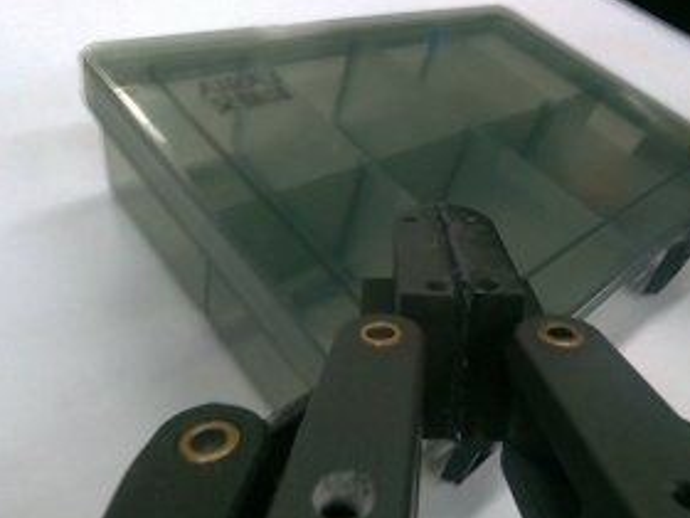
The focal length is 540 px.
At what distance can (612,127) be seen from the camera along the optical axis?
0.662ft

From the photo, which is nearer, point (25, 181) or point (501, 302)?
point (501, 302)

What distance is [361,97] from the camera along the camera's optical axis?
17.5cm

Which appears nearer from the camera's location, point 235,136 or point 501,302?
point 501,302

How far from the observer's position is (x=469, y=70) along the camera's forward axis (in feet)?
0.687

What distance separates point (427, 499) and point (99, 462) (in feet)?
0.247

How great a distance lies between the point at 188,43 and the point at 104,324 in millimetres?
86

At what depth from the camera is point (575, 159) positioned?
17.8 cm

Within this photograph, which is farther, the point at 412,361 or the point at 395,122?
the point at 395,122

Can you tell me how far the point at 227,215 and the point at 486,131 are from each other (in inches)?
3.87

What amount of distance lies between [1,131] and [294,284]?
13.8 cm

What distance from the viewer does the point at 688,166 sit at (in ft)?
0.602

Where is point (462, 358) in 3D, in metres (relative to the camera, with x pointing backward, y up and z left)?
(-0.079, -0.015, -0.017)

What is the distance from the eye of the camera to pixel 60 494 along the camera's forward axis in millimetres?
116

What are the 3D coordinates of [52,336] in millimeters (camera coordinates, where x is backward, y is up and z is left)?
(-140, -19, 73)

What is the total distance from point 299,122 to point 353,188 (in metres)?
0.030

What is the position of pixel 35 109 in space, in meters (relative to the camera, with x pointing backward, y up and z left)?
(-0.198, 0.054, 0.111)

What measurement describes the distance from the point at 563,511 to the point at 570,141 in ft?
0.510

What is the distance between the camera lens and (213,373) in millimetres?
141

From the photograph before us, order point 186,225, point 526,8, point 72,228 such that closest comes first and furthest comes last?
point 186,225 < point 72,228 < point 526,8

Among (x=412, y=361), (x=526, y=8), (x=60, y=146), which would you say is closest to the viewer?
(x=412, y=361)

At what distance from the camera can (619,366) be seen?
0.062 m

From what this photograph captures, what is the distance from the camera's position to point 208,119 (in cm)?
14.5
